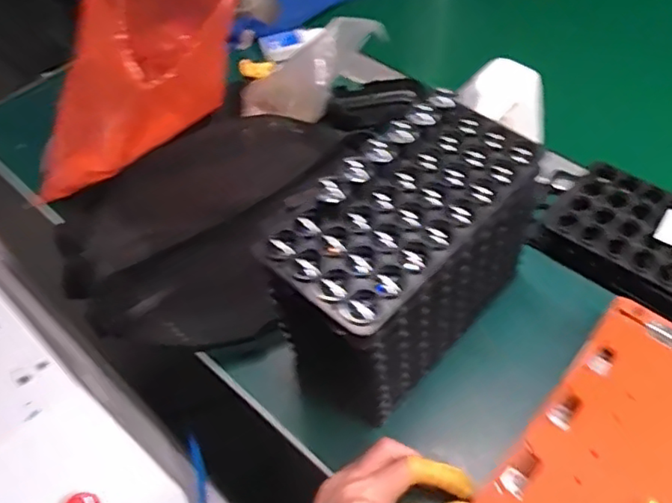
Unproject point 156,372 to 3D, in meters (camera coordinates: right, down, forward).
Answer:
(-0.206, 0.141, 0.718)

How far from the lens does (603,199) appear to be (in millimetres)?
522

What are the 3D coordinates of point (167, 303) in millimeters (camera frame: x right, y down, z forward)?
(-147, 46, 546)

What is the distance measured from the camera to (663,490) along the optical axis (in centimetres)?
34.3

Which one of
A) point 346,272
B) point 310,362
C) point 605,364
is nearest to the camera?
point 346,272

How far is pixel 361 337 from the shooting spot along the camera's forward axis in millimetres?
348

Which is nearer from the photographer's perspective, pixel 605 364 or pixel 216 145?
pixel 605 364

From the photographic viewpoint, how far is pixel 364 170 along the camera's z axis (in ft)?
1.30

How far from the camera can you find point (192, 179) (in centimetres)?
59.2

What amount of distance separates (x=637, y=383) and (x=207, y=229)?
0.39 meters

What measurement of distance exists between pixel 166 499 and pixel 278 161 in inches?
13.09

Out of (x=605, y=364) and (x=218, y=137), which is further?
(x=218, y=137)

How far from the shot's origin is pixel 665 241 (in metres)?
0.48

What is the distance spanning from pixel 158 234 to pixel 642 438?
0.43 meters

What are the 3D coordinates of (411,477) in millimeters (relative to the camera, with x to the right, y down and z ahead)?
(52, 155, 402)

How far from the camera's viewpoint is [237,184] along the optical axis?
581 mm

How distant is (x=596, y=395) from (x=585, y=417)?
0.065 ft

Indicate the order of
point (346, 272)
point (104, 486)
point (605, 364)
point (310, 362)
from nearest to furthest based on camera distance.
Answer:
point (346, 272) < point (605, 364) < point (310, 362) < point (104, 486)

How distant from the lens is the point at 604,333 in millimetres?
435

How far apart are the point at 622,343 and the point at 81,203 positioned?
0.51 meters

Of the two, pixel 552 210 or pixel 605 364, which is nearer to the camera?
pixel 605 364

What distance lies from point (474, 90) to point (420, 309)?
22.1 cm

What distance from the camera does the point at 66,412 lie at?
1.750 feet
